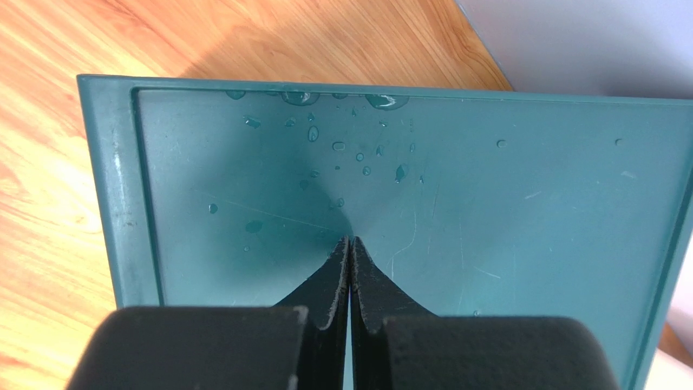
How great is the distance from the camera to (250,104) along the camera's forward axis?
12.2 centimetres

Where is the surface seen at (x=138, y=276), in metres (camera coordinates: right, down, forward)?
(-0.076, 0.028, 0.125)

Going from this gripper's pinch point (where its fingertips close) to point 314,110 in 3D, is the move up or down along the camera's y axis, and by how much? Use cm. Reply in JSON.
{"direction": "up", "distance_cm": 5.1}

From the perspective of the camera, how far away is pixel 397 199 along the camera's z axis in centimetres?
15.3

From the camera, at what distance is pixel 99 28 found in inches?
9.00

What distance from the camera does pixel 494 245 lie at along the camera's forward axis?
18.0 cm

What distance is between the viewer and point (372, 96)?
13.5 cm

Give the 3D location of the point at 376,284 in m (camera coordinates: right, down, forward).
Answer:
(0.007, 0.024, 0.097)

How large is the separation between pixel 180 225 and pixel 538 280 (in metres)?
0.187

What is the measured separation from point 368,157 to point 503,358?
0.116m

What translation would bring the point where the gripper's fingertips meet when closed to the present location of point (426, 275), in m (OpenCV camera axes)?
(0.037, 0.019, 0.021)

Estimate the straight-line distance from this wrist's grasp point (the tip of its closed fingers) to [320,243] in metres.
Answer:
0.012

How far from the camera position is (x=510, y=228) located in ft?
0.592

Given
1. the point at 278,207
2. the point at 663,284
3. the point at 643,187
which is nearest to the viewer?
the point at 278,207

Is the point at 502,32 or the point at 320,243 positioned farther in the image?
the point at 502,32

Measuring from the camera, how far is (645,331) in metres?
0.248

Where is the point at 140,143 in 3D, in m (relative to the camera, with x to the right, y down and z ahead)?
(-0.069, -0.018, 0.114)

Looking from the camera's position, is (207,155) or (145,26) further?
(145,26)

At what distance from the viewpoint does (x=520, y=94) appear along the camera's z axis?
158mm

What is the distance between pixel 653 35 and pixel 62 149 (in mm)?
388

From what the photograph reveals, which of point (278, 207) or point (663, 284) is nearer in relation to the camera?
point (278, 207)

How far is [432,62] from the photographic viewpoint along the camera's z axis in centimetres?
31.2

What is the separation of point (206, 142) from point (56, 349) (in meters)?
0.274

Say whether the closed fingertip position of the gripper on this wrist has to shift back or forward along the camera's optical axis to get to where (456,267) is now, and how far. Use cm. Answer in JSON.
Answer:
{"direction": "forward", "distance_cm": 2.6}

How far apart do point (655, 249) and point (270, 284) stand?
0.245m

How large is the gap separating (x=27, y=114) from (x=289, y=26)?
185mm

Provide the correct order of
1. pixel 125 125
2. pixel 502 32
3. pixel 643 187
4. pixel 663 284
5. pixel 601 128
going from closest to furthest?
pixel 125 125 < pixel 601 128 < pixel 643 187 < pixel 663 284 < pixel 502 32
